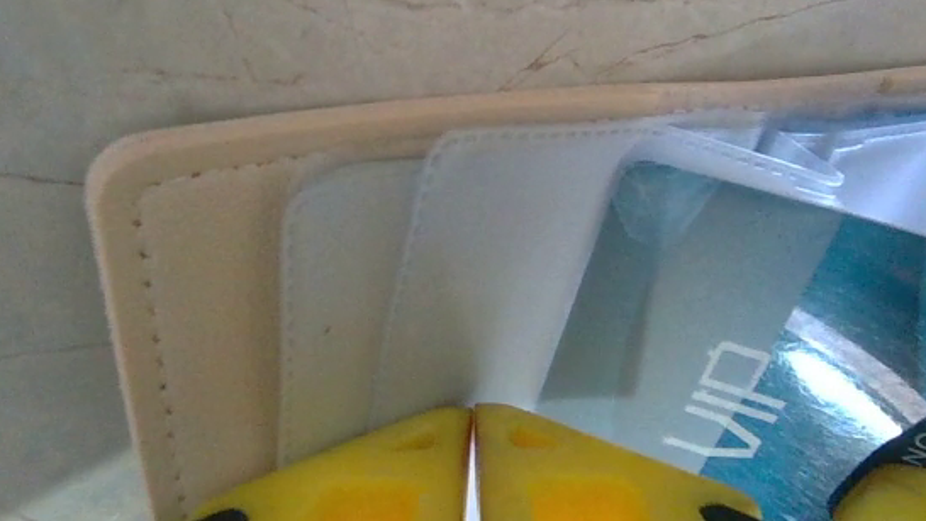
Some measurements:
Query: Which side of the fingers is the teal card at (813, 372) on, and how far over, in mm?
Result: 46mm to the right
